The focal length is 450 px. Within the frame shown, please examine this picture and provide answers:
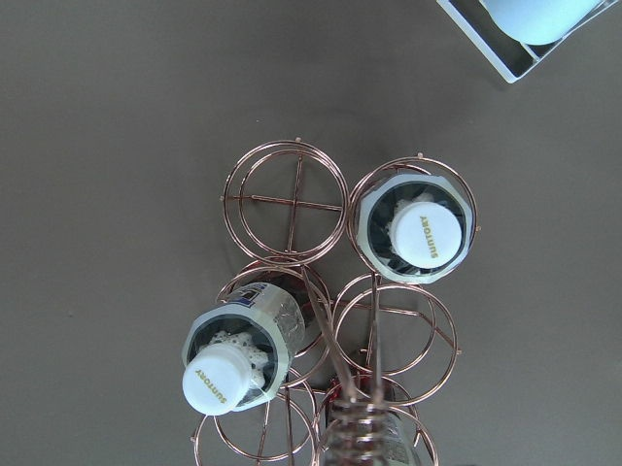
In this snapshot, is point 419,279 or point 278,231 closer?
point 419,279

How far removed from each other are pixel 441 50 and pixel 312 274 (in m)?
0.239

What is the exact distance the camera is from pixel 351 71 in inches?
16.46

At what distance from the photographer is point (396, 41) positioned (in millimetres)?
416

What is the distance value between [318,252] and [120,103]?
23.1 cm

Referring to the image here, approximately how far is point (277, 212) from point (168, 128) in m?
0.128

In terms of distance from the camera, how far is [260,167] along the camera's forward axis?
42.5 cm

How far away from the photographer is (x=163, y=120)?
422 millimetres

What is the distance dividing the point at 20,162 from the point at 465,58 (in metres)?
0.426

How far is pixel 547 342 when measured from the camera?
1.427 feet

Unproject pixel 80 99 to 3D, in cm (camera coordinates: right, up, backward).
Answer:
(-21.6, 12.7, -42.1)

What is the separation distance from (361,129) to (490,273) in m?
0.183

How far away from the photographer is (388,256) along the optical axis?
0.241m

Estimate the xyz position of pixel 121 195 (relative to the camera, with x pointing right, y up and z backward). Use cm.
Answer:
(-17.9, 3.8, -42.8)

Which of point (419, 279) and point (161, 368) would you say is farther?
point (161, 368)

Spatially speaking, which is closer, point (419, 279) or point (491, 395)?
point (419, 279)

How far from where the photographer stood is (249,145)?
424 mm

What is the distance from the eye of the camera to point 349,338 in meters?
0.436

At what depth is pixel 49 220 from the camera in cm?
42.9

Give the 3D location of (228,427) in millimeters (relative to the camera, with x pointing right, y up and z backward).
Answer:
(-81, -189, -443)

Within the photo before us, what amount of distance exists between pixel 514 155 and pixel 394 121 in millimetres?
117
